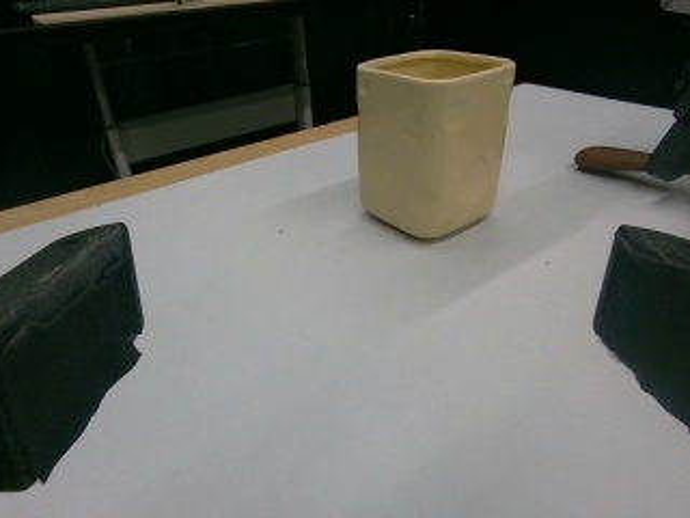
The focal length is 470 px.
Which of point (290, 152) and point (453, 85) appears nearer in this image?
point (453, 85)

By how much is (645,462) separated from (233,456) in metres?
0.164

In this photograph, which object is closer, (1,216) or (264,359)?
(264,359)

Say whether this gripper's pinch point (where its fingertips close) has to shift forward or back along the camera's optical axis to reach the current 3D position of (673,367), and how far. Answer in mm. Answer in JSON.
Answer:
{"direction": "back", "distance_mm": 29}

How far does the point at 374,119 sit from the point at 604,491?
0.237 metres

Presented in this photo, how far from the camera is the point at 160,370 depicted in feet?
0.764

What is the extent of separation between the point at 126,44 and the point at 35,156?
45.8 centimetres

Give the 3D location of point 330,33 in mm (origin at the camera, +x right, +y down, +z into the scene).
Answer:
(-56, -892, 1845)

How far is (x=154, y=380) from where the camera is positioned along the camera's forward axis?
0.743 ft

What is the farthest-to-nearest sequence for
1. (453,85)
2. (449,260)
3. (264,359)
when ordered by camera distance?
(449,260) → (453,85) → (264,359)

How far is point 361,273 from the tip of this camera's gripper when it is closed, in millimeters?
194

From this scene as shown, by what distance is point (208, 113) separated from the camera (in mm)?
1687

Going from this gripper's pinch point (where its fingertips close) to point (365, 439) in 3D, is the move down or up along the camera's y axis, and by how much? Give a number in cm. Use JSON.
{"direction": "down", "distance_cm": 8.1}

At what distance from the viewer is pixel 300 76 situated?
180.1 centimetres

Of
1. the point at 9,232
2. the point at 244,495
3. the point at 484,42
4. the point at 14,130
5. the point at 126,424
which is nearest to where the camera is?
the point at 244,495

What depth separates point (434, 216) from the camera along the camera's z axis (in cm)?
31.3

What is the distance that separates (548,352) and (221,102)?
1.690m

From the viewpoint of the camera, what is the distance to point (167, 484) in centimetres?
18.1

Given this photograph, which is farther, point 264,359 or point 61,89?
point 61,89

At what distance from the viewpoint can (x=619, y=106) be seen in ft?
1.892

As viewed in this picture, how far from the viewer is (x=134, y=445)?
196mm

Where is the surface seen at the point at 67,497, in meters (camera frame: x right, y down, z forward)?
(-0.107, 0.092, 0.176)

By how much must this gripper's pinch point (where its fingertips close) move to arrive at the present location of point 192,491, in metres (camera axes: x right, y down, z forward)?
(-0.061, 0.094, 0.071)

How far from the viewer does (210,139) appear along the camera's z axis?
174.3cm

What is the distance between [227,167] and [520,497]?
1.405 feet

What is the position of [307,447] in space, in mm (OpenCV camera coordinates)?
(-16, 78, 194)

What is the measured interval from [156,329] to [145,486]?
0.098 m
